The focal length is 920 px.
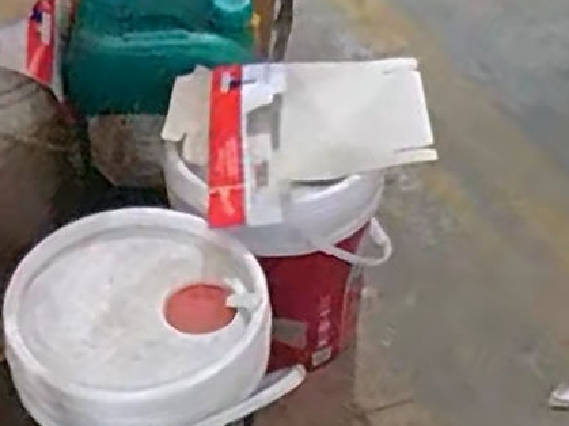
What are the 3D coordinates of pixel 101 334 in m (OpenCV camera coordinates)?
(-0.208, 0.138, 1.036)

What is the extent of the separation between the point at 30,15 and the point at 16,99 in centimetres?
13.2

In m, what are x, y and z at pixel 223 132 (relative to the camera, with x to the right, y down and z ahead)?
(-0.085, -0.113, 1.288)

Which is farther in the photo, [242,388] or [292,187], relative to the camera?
[292,187]

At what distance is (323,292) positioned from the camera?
4.354ft

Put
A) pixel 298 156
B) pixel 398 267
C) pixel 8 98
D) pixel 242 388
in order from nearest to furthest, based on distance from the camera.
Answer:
pixel 242 388, pixel 298 156, pixel 8 98, pixel 398 267

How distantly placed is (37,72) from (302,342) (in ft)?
1.904

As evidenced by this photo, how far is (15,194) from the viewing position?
1497mm

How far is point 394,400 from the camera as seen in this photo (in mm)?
1483

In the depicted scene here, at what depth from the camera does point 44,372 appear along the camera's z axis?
955 millimetres

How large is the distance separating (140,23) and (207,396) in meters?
0.698

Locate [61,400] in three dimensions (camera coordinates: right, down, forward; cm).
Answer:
(-23.5, 19.9, 95.6)

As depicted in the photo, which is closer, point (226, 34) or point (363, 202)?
point (363, 202)

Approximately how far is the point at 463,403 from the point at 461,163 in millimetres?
682

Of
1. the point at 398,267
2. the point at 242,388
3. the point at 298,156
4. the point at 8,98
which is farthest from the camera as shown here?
the point at 398,267

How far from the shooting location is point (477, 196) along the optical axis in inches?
82.28

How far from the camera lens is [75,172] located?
59.35 inches

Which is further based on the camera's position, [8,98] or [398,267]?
[398,267]

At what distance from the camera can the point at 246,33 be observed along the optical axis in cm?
149.9

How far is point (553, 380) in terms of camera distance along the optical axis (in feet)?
5.675

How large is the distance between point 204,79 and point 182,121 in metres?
0.113

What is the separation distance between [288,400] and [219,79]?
514mm

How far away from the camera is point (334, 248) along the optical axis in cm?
125.8
